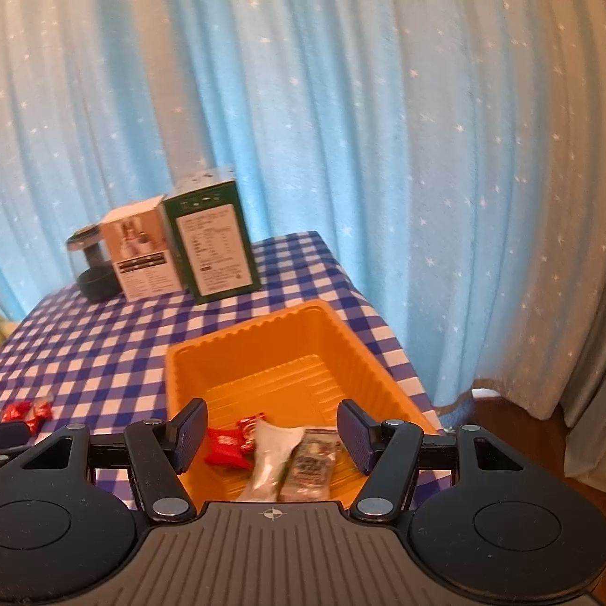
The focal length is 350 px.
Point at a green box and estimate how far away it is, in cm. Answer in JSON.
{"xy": [204, 219], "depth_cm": 55.0}
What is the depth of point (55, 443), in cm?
7.5
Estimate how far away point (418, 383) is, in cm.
38.2
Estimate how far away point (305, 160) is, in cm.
74.9
